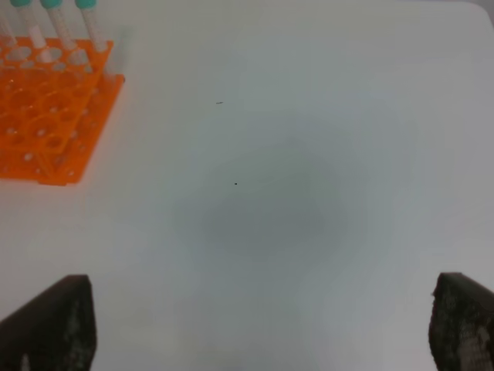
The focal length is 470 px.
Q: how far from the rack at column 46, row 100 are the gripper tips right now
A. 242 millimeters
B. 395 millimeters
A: B. 395 millimeters
